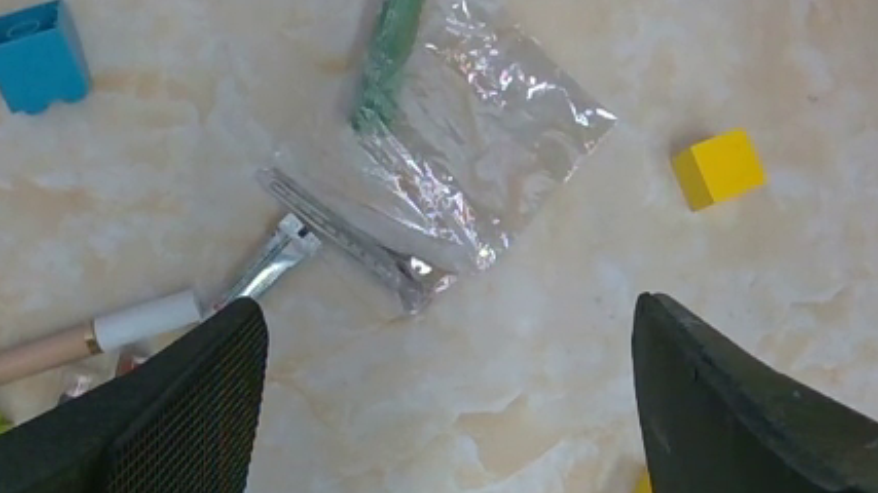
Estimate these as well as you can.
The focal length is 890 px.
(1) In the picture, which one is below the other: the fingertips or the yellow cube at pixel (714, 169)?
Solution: In the picture, the fingertips are below the yellow cube at pixel (714, 169).
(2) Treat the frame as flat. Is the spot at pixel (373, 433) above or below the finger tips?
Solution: In the frame, the spot at pixel (373, 433) is below the finger tips.
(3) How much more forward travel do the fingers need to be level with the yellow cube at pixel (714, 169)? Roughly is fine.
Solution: The axial distance from the jaws to the yellow cube at pixel (714, 169) is 6 in.
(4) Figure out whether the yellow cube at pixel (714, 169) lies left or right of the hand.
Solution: Relative to the end effector, the yellow cube at pixel (714, 169) falls on the right.
